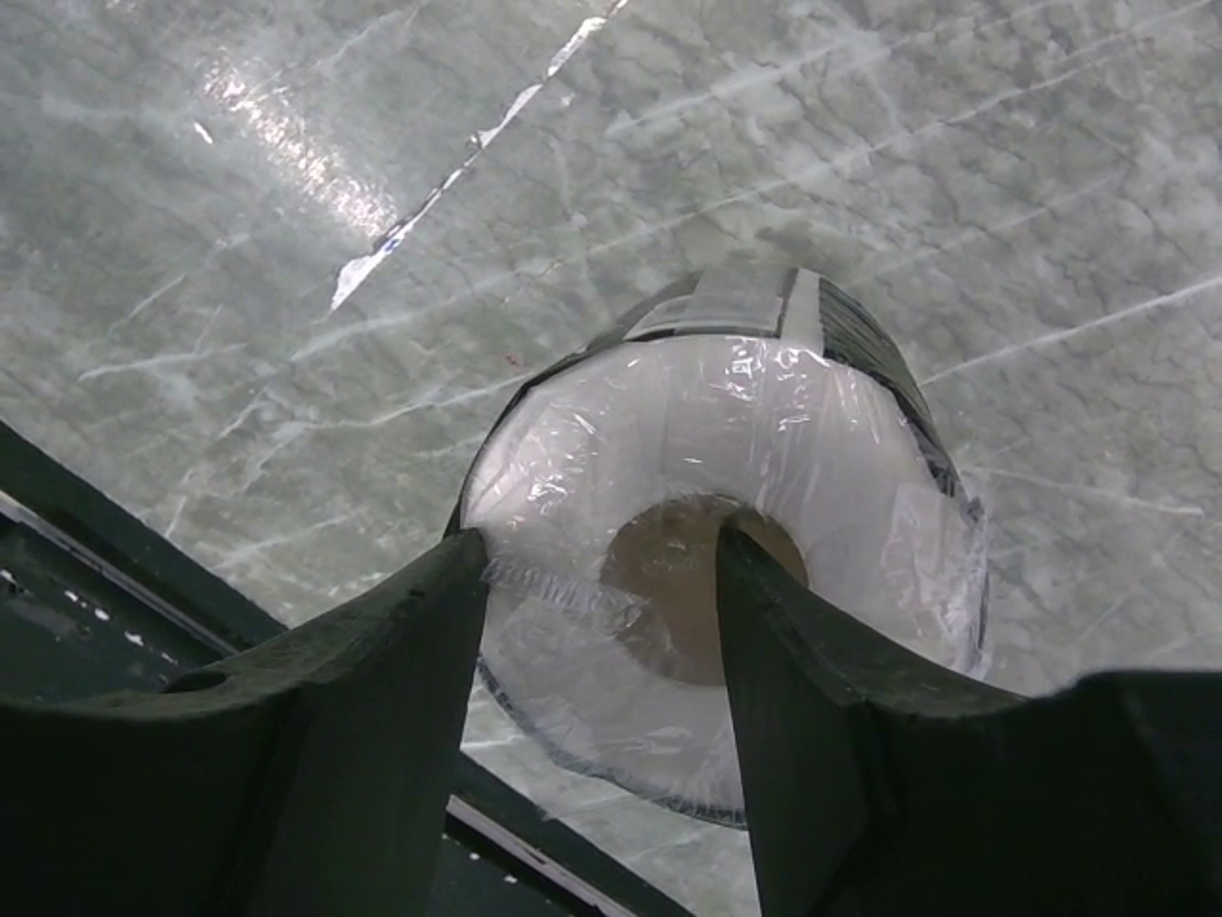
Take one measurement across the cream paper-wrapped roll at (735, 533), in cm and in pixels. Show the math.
True size: about 9.8 cm
Edge pixels: (495, 692), (925, 408)
Apparent size = sqrt((925 - 495)^2 + (692 - 408)^2) = 515 px
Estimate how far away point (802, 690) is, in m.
0.08
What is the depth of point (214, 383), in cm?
23.1
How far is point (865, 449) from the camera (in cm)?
12.8
